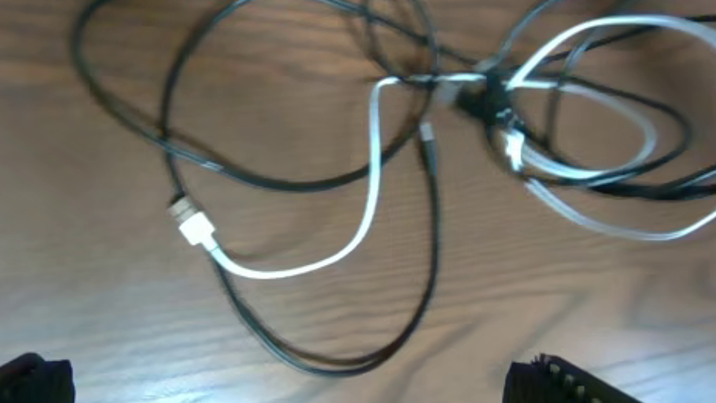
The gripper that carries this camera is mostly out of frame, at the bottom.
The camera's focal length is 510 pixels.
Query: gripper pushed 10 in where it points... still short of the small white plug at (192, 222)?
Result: No.
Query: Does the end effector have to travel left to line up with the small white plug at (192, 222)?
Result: Yes.
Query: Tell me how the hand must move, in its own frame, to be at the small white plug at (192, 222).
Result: Left: 2.3 in, down: 2.6 in, forward: 7.5 in.
